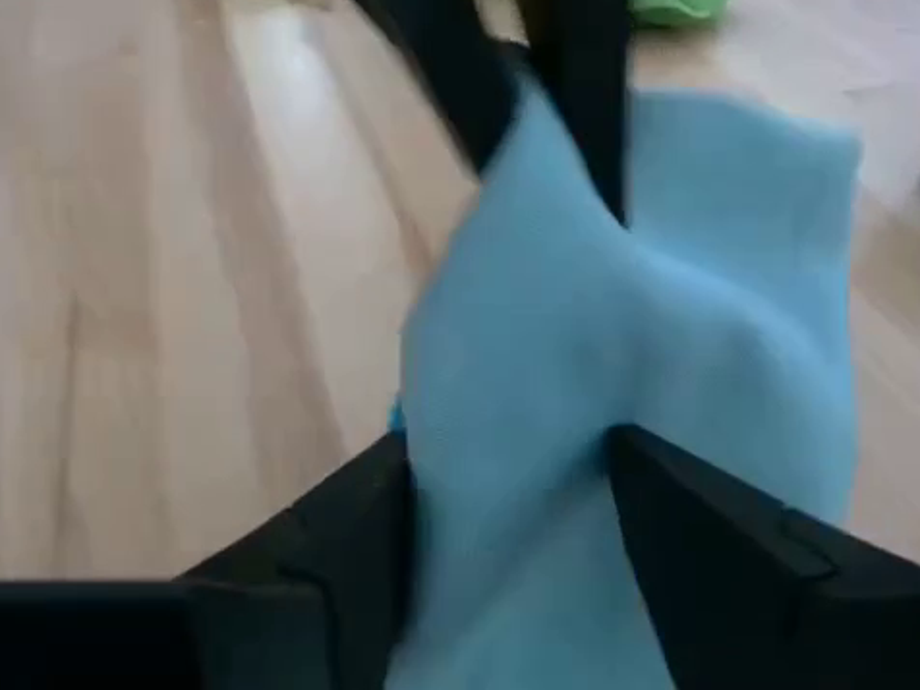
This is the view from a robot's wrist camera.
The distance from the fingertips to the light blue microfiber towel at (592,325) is 0.029 m.
